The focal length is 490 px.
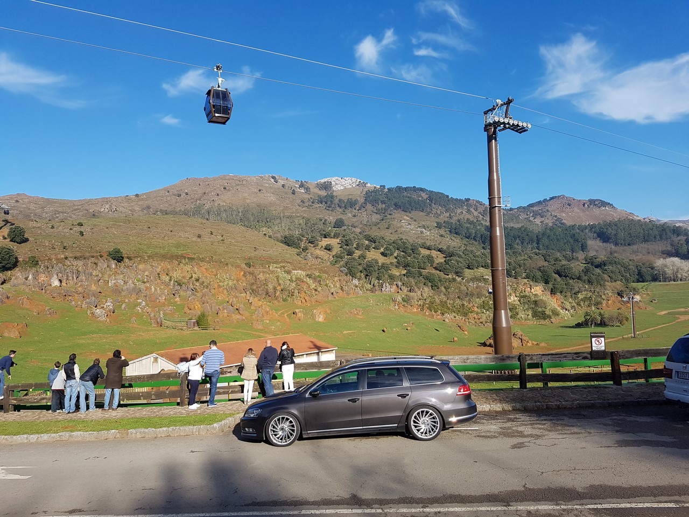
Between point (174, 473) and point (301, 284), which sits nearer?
point (174, 473)

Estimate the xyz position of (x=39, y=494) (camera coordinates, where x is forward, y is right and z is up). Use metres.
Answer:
(7.39, -4.60, -3.55)

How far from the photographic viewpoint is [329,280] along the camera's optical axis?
7712 cm

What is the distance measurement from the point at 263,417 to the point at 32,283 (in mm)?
54216

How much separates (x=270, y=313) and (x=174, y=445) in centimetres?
4884

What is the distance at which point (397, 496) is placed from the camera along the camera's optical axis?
6676 mm

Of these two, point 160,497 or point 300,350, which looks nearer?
point 160,497

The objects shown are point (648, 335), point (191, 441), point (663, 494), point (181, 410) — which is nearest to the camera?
point (663, 494)

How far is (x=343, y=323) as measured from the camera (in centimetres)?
5994

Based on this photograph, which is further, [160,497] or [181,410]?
[181,410]

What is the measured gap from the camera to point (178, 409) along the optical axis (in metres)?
13.6

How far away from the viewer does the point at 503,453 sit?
27.9ft

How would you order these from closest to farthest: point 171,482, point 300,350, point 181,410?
point 171,482 → point 181,410 → point 300,350

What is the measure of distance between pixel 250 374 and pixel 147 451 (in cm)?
407

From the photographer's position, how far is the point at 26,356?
35.6m

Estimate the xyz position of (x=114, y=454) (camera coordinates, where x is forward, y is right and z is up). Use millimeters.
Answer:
(9711, -4545, -3874)

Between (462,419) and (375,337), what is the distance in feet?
151

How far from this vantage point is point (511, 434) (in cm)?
975

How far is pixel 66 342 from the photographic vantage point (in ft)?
135

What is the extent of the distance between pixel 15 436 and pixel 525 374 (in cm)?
1321

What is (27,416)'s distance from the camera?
45.8 feet

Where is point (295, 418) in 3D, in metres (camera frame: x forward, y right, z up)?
(9.57, -0.95, -3.11)

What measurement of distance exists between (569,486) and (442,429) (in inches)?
120
